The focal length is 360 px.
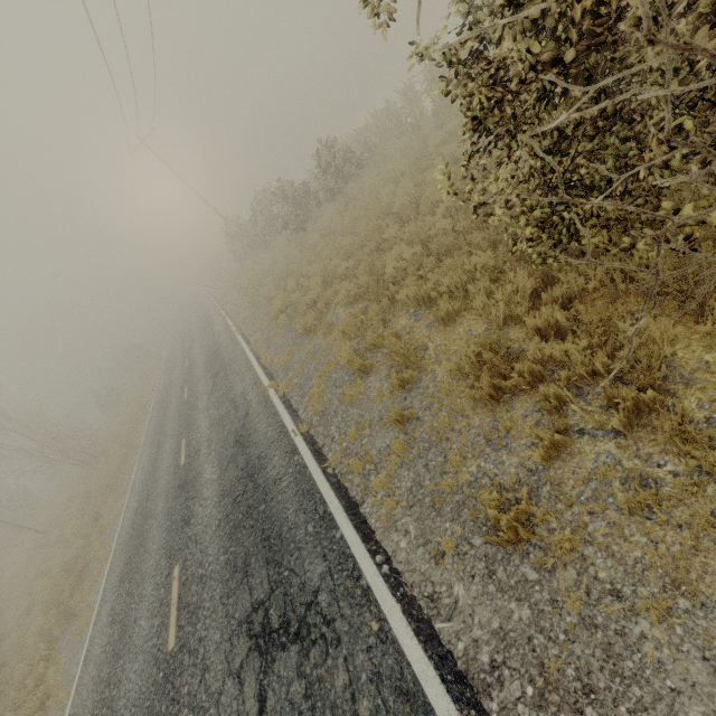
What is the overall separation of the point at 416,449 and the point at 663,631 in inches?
116

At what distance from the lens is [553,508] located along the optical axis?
341cm

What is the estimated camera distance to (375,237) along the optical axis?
430 inches

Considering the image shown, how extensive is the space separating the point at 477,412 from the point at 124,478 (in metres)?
18.0

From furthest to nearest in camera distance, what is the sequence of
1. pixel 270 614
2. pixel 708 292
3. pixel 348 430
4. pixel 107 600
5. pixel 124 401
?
pixel 124 401 → pixel 107 600 → pixel 348 430 → pixel 270 614 → pixel 708 292

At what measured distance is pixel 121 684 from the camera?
6293mm

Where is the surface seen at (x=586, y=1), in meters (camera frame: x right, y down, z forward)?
(1.26, -1.97, 1.98)

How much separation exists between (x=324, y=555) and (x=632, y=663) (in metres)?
3.36

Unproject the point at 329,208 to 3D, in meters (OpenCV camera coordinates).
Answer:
(-1.46, -7.67, 18.38)

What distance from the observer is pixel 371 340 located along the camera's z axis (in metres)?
7.43

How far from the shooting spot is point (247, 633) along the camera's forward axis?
16.0 ft

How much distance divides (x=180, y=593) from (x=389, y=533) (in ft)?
15.7

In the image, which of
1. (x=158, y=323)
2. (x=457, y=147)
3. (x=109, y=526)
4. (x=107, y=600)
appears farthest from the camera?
(x=158, y=323)

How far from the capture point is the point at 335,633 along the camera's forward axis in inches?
158

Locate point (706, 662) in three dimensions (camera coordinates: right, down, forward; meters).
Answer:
(2.22, 1.94, 2.28)

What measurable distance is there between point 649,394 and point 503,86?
273cm

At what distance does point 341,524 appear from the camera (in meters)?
4.99

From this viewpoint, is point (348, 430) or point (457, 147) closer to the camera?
point (348, 430)

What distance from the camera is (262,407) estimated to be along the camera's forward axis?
9.46 metres

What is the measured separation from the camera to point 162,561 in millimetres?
8000

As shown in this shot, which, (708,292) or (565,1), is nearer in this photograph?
(565,1)
